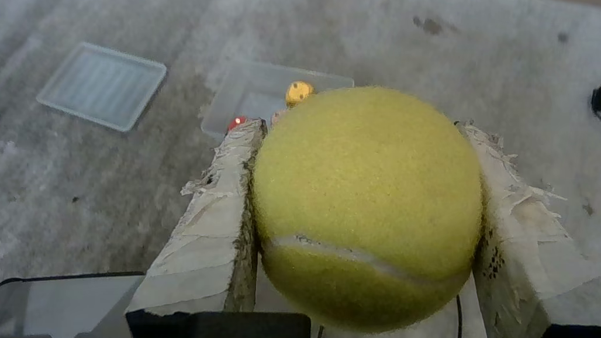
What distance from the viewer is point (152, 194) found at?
0.79 m

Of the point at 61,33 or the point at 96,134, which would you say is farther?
the point at 61,33

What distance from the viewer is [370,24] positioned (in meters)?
0.86

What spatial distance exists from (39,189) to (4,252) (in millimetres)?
134

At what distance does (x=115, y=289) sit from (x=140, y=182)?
379mm

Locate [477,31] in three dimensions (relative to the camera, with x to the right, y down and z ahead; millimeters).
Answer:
(397, -308, 807)

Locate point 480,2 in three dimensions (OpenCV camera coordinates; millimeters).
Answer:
(421, -389, 836)

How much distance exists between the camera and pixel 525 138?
70.0cm

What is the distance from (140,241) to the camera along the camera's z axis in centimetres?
75.9

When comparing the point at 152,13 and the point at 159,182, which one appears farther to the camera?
the point at 152,13

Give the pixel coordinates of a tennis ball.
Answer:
(367, 206)

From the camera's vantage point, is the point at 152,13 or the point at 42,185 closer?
the point at 42,185

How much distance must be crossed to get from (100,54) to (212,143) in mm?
442

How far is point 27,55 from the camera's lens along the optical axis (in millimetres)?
1004

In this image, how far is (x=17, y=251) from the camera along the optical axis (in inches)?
31.40

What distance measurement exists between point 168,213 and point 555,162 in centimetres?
75.7

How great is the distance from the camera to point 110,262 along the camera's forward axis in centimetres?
75.4

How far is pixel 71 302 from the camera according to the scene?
1.542ft
